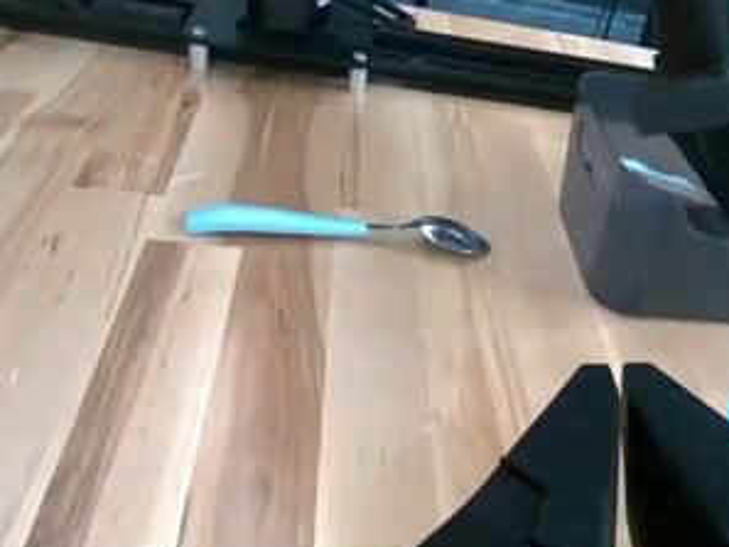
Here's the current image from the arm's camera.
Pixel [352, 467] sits 31cm from the camera.
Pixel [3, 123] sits 49cm from the camera.
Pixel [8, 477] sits 30cm from the camera.
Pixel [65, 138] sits 48cm from the camera.
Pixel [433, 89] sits 60cm from the camera.
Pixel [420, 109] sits 57cm from the camera.
